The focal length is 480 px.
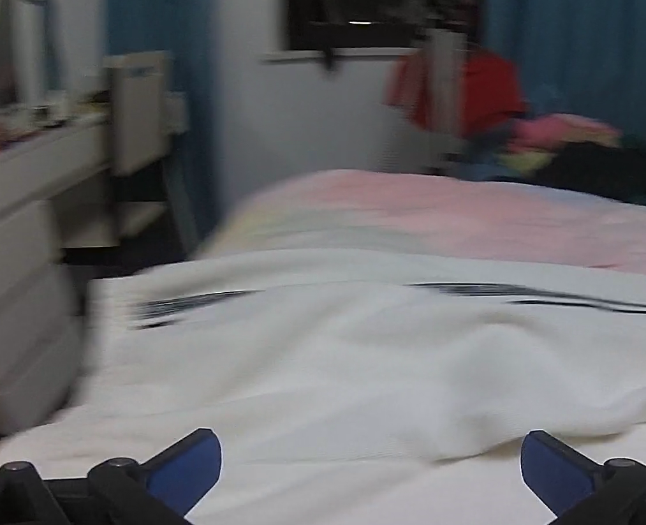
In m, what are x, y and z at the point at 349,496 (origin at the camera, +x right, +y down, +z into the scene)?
(0.013, 0.132, 0.249)

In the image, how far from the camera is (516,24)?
153.1 centimetres

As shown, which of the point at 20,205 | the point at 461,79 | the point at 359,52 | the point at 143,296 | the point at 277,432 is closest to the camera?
the point at 277,432

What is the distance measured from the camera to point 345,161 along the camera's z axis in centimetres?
207.2

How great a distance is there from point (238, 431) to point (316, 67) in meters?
1.91

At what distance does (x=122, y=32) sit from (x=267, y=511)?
2391mm

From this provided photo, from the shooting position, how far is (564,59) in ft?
5.08

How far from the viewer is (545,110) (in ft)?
5.19

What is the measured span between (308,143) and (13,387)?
153.1cm

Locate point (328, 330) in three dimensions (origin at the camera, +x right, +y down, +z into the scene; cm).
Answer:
(0.4, 5.6, 39.9)

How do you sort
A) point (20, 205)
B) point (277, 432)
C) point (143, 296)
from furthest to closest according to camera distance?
point (20, 205), point (143, 296), point (277, 432)

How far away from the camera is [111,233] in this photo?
147.7cm

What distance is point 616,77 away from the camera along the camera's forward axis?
153.3cm

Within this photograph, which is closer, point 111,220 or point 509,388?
point 509,388

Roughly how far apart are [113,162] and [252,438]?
131.6 cm

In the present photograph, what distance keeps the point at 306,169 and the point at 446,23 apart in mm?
1084

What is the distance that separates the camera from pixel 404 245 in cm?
57.2

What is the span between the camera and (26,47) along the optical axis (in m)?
1.62

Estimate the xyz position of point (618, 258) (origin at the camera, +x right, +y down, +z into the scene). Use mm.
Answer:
(380, -14, 538)

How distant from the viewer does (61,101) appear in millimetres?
1657

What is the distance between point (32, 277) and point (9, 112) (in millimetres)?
937

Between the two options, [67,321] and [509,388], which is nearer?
[509,388]

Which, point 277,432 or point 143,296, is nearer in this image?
point 277,432
